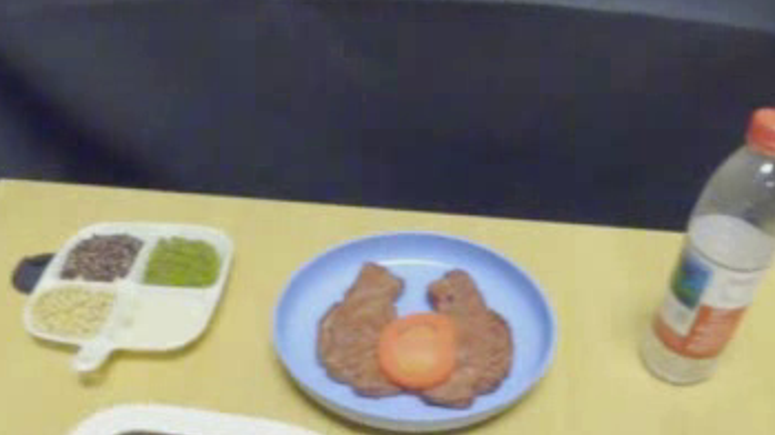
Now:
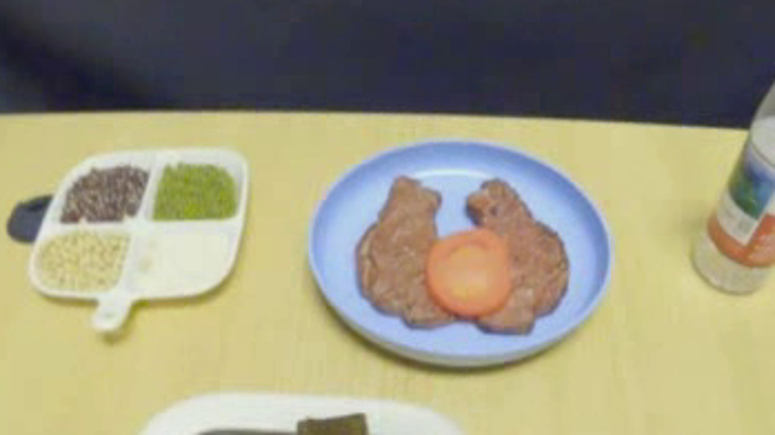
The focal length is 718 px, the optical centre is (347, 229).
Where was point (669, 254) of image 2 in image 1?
[617, 345]
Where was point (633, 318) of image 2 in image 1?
[572, 400]
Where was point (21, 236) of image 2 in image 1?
[21, 286]
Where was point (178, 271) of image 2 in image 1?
[156, 329]
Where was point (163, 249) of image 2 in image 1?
[145, 309]
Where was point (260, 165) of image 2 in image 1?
[244, 244]
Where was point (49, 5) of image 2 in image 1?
[74, 82]
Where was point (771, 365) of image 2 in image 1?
out of view
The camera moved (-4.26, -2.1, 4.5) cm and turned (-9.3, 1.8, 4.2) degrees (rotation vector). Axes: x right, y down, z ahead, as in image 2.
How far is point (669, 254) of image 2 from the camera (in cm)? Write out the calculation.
Same point in image 1: (617, 345)
Lens distortion: too large to triangulate
Depth by eye ≈ 49.6 cm
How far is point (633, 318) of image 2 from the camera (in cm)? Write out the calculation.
Same point in image 1: (572, 400)
Lens distortion: too large to triangulate
Depth by eye ≈ 45.3 cm
